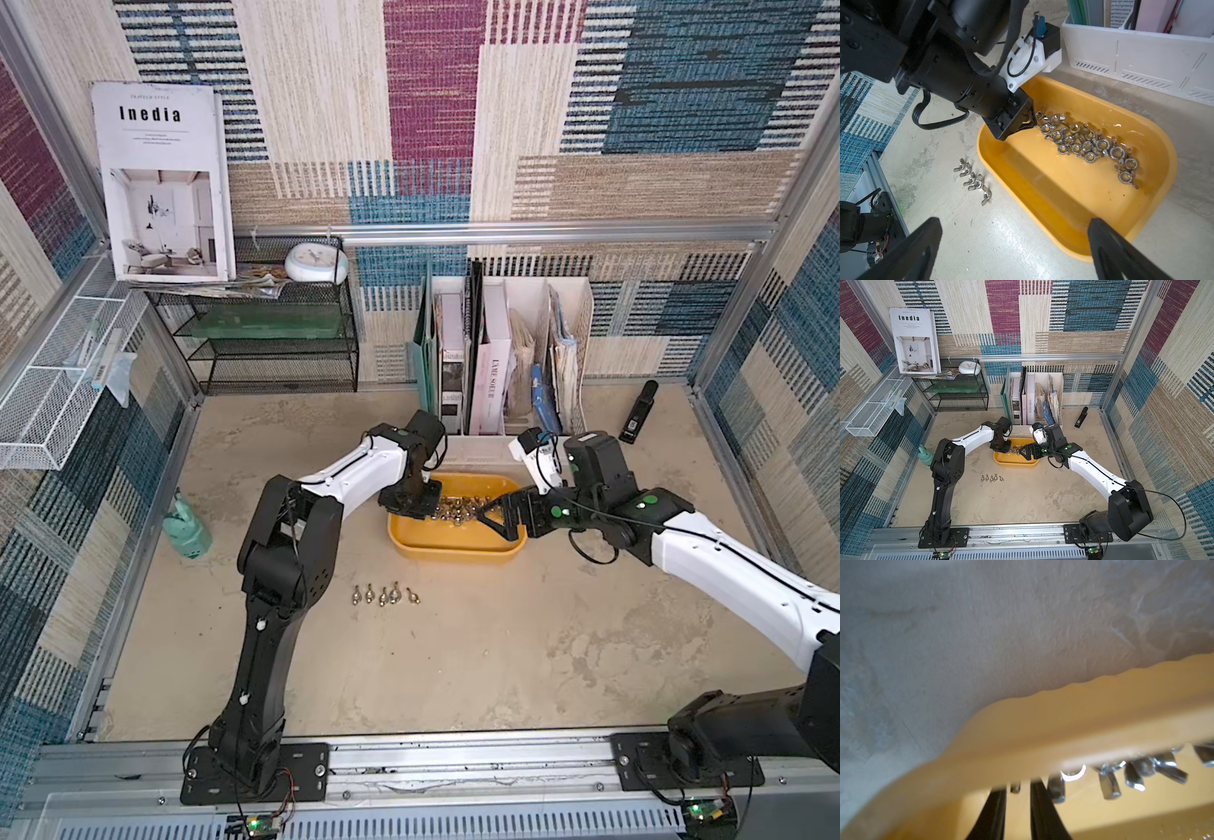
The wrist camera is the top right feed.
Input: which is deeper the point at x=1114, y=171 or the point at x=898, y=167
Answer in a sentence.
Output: Of the point at x=1114, y=171 and the point at x=898, y=167, the more remote from the camera is the point at x=898, y=167.
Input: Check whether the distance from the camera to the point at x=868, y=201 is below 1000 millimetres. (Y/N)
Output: Y
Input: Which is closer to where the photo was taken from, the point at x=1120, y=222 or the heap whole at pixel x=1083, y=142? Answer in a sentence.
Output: Between the point at x=1120, y=222 and the heap whole at pixel x=1083, y=142, the one closer to the camera is the point at x=1120, y=222.
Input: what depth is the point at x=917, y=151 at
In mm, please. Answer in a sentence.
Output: The scene depth at the point at x=917, y=151 is 452 millimetres.
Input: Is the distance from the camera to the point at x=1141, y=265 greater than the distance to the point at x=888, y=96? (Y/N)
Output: N
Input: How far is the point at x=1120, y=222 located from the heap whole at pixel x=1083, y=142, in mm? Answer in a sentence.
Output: Measured point to point, the point at x=1120, y=222 and the heap whole at pixel x=1083, y=142 are 109 millimetres apart.
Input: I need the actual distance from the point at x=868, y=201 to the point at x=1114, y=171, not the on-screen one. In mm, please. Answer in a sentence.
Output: The 3D distance between the point at x=868, y=201 and the point at x=1114, y=171 comes to 673 millimetres.
